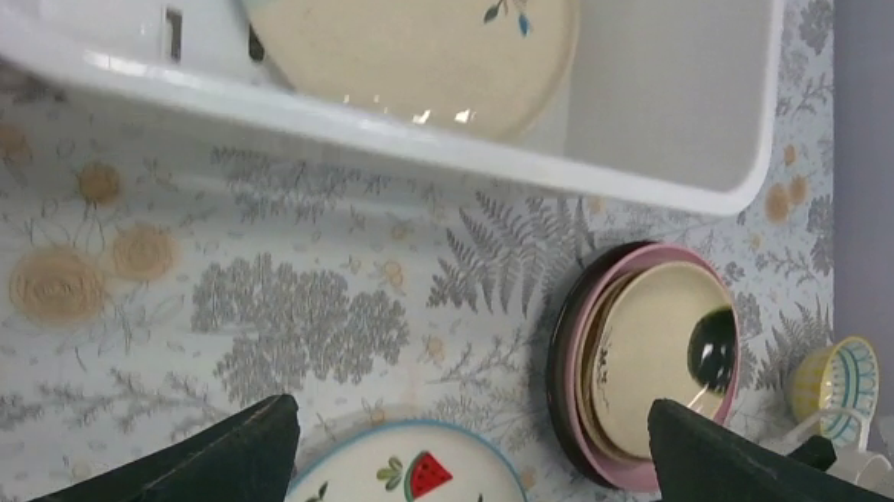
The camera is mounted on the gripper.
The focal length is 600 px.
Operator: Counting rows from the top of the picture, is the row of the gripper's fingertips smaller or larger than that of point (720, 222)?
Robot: Larger.
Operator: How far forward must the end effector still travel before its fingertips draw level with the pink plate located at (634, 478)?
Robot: About 13.6 cm.
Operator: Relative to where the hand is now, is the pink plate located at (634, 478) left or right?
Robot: Right.
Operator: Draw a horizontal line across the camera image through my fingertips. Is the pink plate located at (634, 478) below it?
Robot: Yes.
